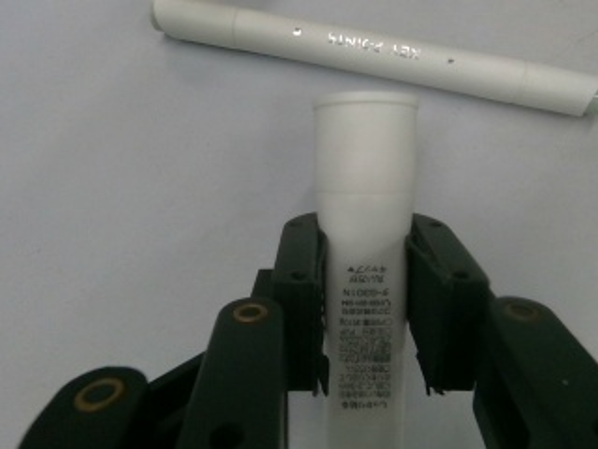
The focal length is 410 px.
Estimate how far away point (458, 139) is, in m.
0.131
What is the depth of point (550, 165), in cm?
13.0
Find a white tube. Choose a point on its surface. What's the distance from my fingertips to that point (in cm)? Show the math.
Where the fingertips would meet: pixel (356, 251), depth ≈ 11.4 cm
White tube: pixel (514, 81), depth ≈ 12.2 cm
Forward = object depth − fingertip depth = 12.2 − 11.4 = 0.8 cm
Right of the fingertips ≈ 4.8 cm
Down from the fingertips ≈ -5.1 cm
Straight-line distance = √(forward² + right² + down²) = √(0.8² + 4.8² + (-5.1)²) = 7.0 cm
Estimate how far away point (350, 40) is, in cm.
12.3
